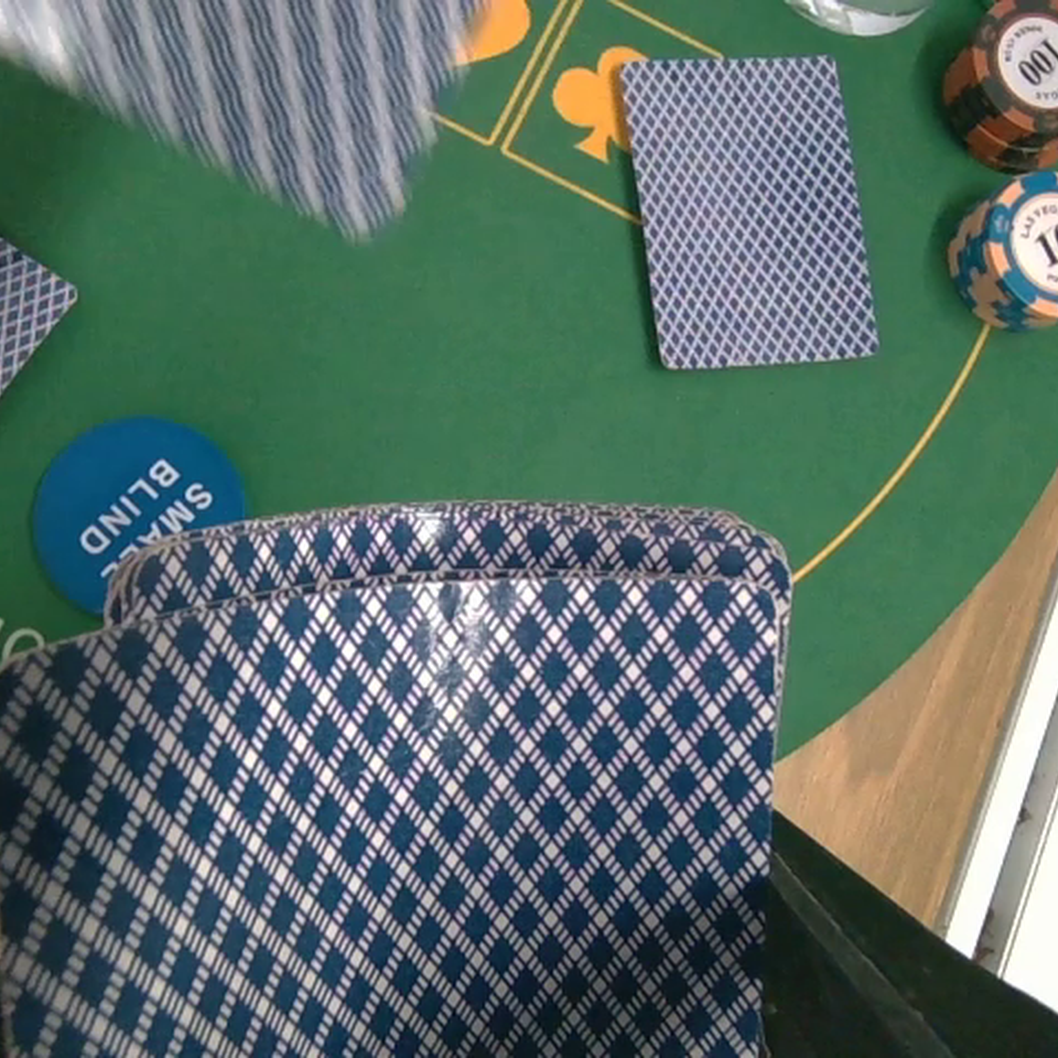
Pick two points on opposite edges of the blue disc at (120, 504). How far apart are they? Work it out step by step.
Real span ≈ 4.7 cm
Endpoints: (41, 558), (211, 443)
Span in the image = √((211 - 41)² + (558 - 443)²) = 205 px
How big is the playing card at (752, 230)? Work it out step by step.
Real span ≈ 8.4 cm
Endpoints: (729, 61), (770, 362)
Span in the image = √((770 - 729)² + (362 - 61)²) = 304 px
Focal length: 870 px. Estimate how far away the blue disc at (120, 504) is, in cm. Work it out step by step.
Depth = focal length · real span / span in the image = 870 · 4.7 / 205 = 19.9 cm
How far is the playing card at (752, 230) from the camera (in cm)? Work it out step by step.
Depth = focal length · real span / span in the image = 870 · 8.4 / 304 = 24.0 cm
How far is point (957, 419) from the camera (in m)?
0.234
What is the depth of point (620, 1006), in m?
0.069
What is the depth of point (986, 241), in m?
0.223
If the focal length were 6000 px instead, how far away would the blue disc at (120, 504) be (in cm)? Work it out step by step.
Depth = focal length · real span / span in the image = 6000 · 4.7 / 205 = 137.6 cm
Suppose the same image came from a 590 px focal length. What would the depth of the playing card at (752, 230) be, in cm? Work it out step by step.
Depth = focal length · real span / span in the image = 590 · 8.4 / 304 = 16.3 cm
